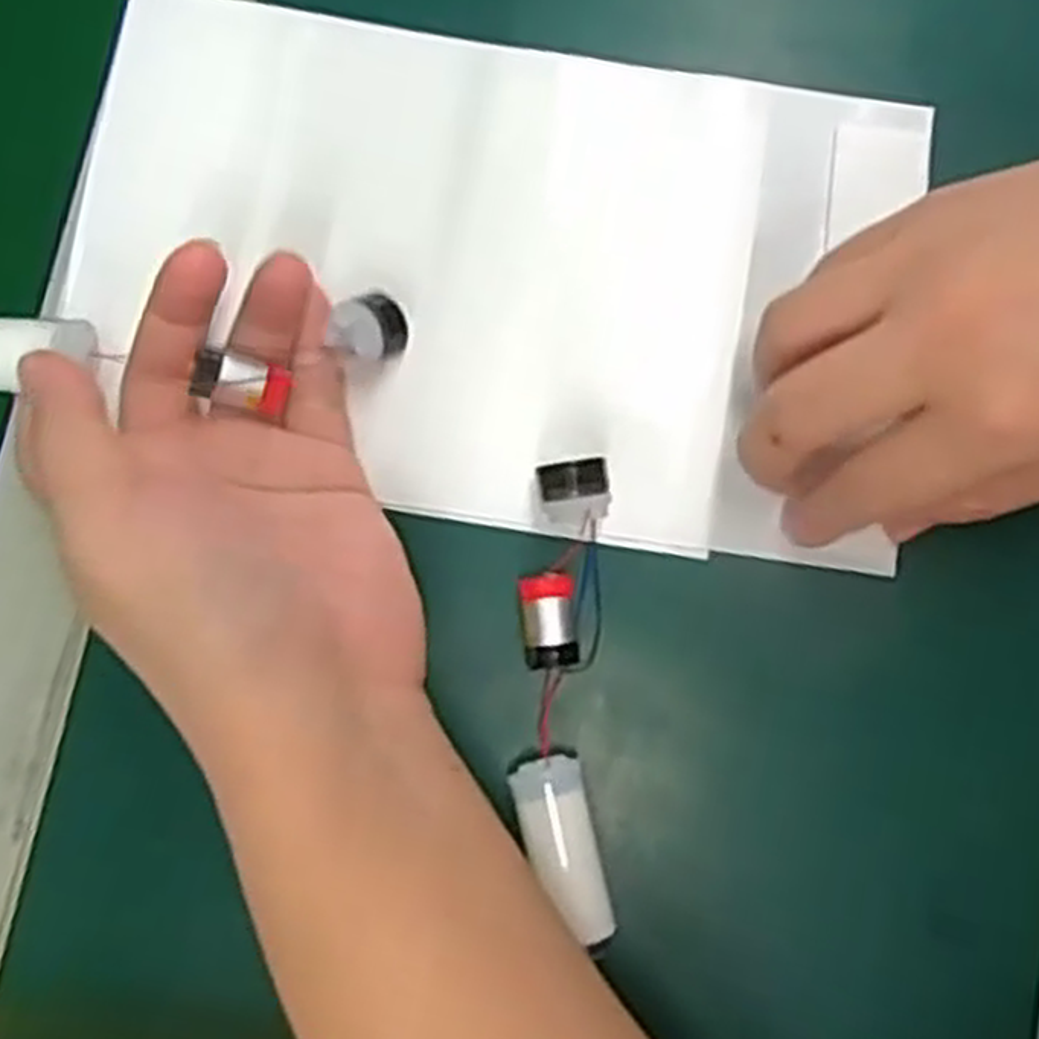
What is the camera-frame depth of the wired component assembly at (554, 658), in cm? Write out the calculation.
Opposite edges: (572, 459), (579, 943)
Real size across the view: about 14.0 cm
Size in the image = sqrt((579 - 572)^2 + (943 - 459)^2) = 484 px
Focal length: about 1190 px
Depth = focal length * real size / size in the image = 1190 * 14.0 / 484 = 34.4 cm
